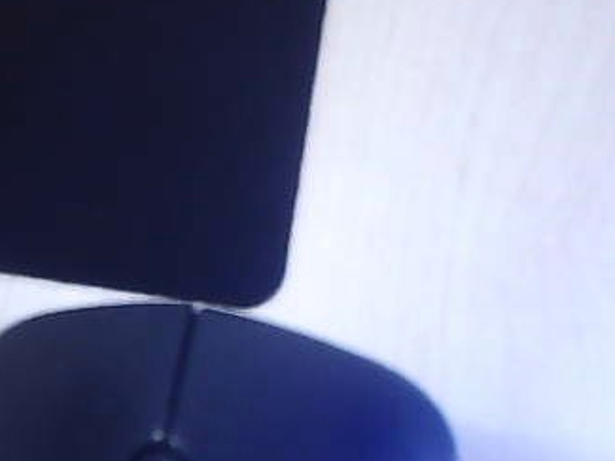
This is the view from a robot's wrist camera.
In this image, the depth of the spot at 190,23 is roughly 18.1 cm.
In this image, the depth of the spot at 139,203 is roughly 17.6 cm.
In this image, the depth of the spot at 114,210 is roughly 17.6 cm.
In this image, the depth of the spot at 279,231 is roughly 17.3 cm.
